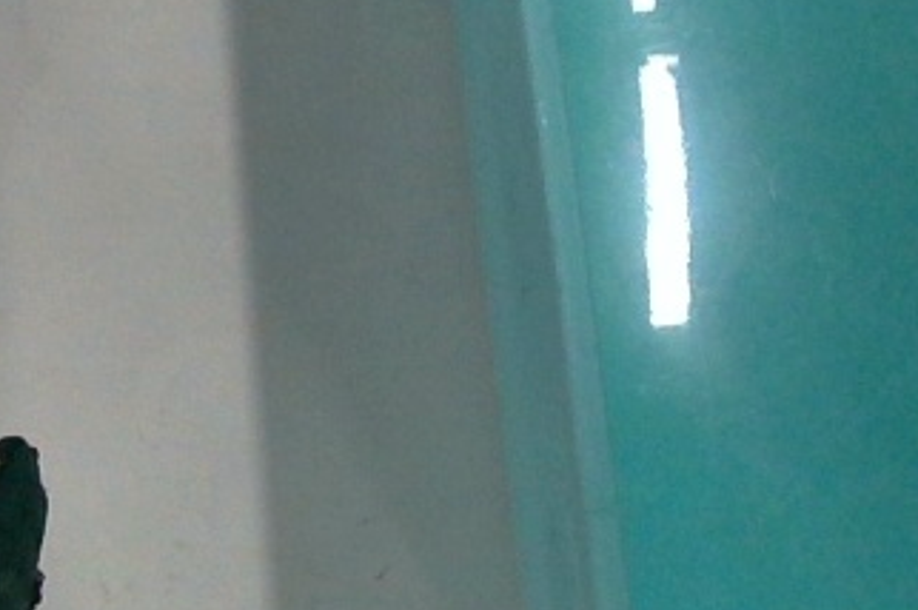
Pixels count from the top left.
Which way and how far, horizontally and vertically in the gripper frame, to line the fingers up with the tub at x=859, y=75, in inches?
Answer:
right 3.1 in / down 0.9 in
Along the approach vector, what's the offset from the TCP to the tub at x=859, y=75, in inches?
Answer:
5.4 in
